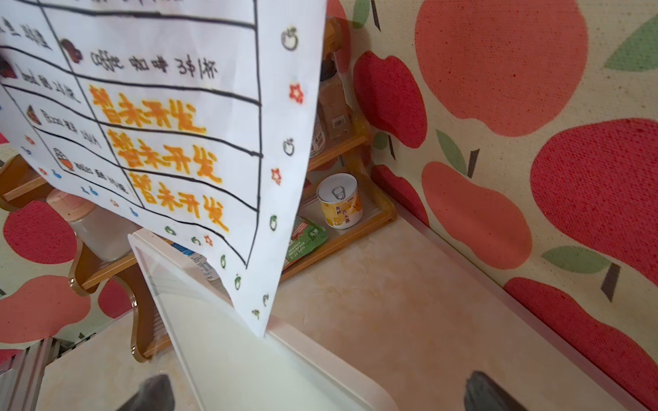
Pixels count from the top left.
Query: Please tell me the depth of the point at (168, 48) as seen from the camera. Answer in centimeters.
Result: ~9.4 centimeters
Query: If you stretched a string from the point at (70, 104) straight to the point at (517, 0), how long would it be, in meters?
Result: ~0.329 meters
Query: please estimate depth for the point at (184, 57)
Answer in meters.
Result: ~0.096 meters
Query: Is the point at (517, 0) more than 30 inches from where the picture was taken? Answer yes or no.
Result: no
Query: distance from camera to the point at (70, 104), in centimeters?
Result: ~13.6 centimeters
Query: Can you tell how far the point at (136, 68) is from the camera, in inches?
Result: ~4.0 inches
